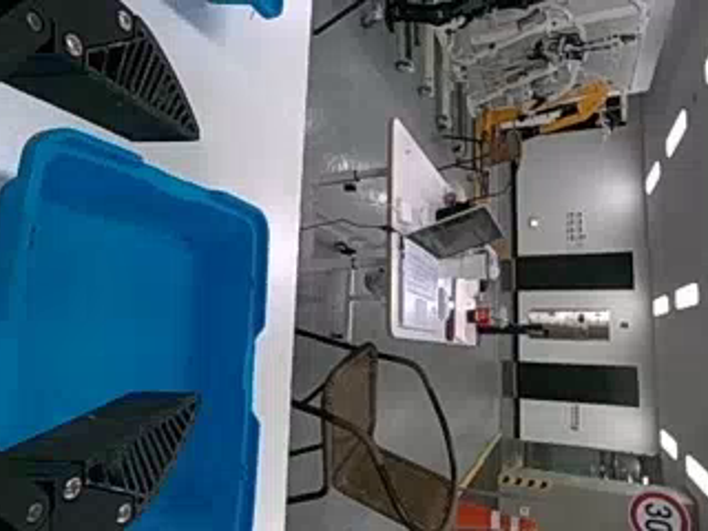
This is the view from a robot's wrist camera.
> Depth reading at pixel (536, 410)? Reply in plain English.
Around 8.94 m.
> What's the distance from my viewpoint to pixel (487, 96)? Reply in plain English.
About 5.27 m.
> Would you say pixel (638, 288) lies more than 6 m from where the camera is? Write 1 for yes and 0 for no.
1
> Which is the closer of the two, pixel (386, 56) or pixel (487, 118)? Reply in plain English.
Pixel (386, 56) is the nearer one.
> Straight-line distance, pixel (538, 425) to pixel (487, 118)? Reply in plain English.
5.86 m
